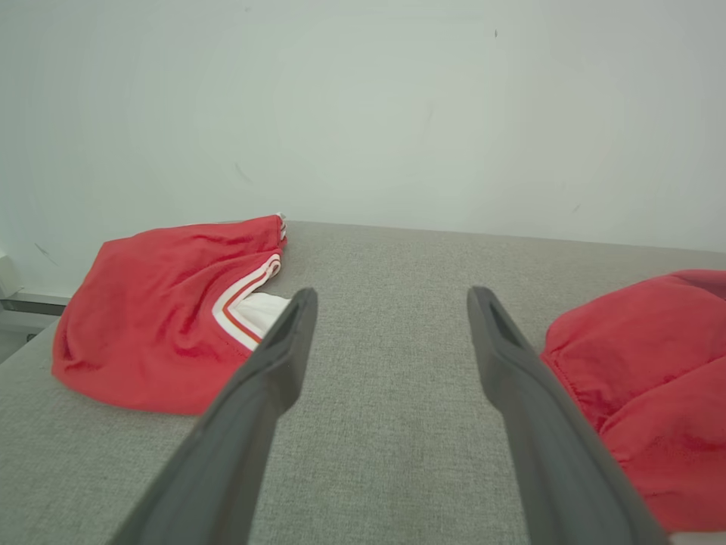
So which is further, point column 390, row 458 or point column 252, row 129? point column 252, row 129
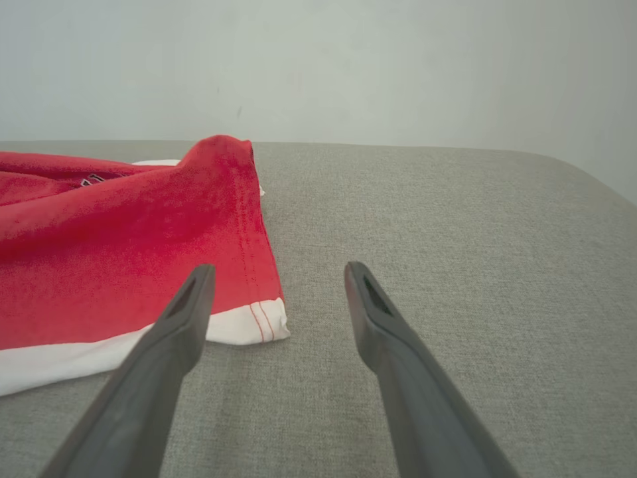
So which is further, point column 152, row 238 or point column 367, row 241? point column 367, row 241
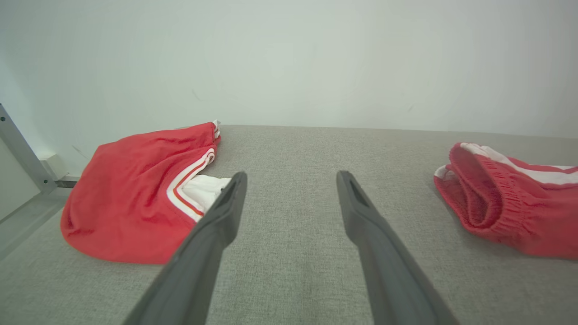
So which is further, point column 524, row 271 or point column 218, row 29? point column 218, row 29
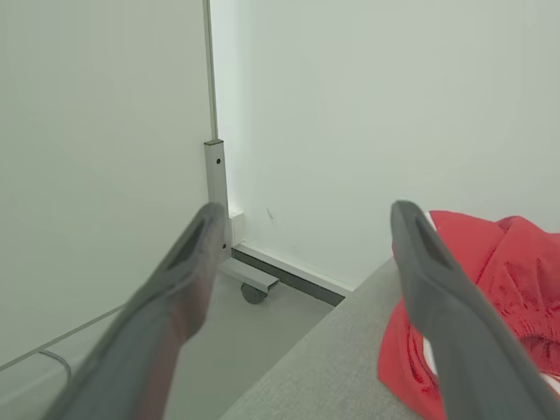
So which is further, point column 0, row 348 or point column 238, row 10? point column 238, row 10
